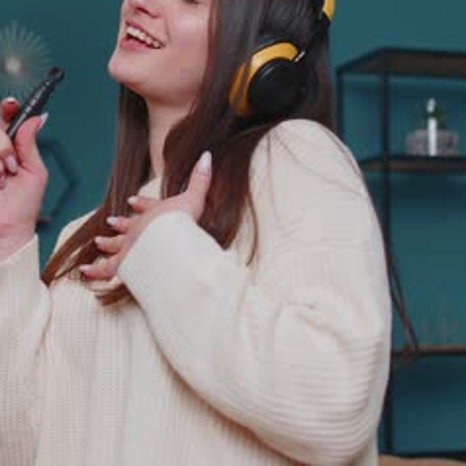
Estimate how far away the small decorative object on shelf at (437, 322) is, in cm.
443.0
